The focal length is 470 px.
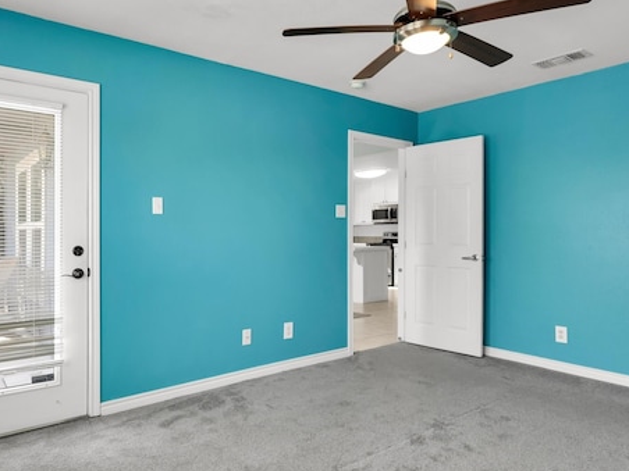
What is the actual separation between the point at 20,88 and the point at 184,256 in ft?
4.74

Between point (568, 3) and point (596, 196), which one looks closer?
point (568, 3)

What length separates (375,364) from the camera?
420cm

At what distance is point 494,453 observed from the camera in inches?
99.0

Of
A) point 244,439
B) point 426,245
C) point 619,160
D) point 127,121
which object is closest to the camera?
point 244,439

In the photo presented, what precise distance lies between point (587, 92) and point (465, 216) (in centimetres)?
139

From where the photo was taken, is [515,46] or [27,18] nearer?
[27,18]

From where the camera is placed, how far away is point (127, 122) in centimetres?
312

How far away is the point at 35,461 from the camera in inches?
92.8

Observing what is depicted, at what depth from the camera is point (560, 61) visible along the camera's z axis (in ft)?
12.0

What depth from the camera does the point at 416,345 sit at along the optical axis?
492 centimetres

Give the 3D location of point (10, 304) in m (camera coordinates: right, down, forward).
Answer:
(-1.75, 0.40, 2.64)

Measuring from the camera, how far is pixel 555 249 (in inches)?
162

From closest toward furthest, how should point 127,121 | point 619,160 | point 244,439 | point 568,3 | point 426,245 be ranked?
1. point 568,3
2. point 244,439
3. point 127,121
4. point 619,160
5. point 426,245

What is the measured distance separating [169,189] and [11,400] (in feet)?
5.30

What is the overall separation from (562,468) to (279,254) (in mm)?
2422

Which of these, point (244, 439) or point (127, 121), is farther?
point (127, 121)

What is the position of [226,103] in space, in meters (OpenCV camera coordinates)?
(-0.68, -1.02, 3.62)

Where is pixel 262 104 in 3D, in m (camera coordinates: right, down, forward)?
(-0.43, -1.06, 3.84)

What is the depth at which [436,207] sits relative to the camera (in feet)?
15.7

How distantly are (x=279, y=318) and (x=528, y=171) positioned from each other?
259 centimetres

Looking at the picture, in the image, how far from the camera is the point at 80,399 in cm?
290

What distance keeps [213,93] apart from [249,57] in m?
0.38
